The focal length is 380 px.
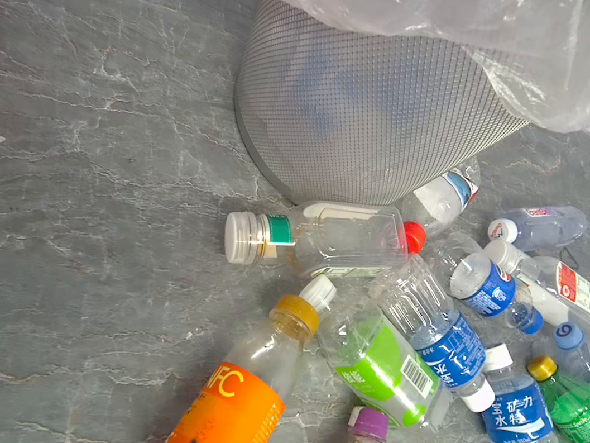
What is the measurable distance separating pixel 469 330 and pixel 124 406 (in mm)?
305

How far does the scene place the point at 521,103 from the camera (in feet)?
0.63

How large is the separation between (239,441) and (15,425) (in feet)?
0.47

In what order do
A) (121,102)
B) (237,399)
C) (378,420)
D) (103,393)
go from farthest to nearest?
(121,102)
(378,420)
(103,393)
(237,399)

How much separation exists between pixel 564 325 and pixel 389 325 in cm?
30.4

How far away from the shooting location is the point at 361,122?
0.932 feet

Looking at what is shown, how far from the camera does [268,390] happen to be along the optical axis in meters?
0.26

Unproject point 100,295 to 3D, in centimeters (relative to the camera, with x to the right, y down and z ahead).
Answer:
(-14.3, 5.2, 29.2)

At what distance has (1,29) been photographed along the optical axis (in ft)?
1.09

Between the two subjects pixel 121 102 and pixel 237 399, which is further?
pixel 121 102

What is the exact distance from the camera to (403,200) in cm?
43.2

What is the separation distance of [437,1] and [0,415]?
13.03 inches

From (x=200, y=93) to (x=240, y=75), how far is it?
4.3cm

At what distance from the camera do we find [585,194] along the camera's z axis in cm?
65.4

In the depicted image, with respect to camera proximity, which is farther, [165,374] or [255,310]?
[255,310]

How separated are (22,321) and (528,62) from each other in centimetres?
33.5

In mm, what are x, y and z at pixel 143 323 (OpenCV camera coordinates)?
(-115, 74, 296)

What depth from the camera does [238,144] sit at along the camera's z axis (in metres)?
0.39

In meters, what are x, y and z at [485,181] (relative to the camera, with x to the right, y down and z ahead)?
(0.281, -0.054, 0.535)

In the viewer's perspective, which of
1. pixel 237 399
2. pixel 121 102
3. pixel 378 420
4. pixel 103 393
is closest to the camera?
pixel 237 399

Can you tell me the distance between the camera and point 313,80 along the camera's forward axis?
0.29 meters

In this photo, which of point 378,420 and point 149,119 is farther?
point 149,119

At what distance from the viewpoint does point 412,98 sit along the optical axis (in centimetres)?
24.4
